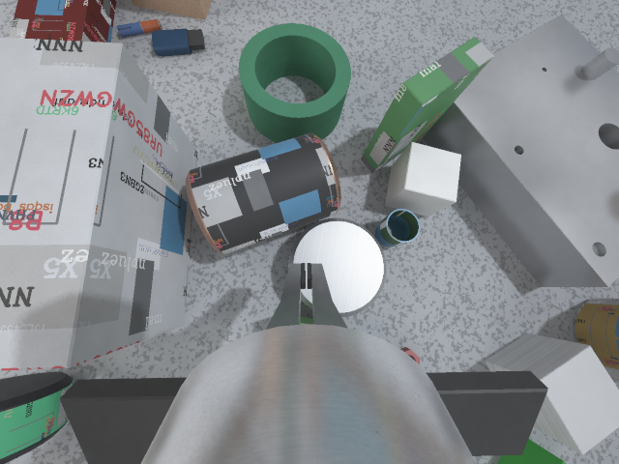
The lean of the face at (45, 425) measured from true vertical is 5°.
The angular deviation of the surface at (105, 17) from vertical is 0°.
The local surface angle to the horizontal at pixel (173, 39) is 0°.
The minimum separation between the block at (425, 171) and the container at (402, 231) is 0.013 meters.
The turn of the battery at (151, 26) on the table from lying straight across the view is 18°.
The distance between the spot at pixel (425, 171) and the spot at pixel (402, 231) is 0.061 meters.
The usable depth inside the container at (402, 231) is 0.029 meters.
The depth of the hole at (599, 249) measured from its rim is 0.005 meters.
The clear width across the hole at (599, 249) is 0.012 meters.
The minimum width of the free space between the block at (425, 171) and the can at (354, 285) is 0.044 meters.
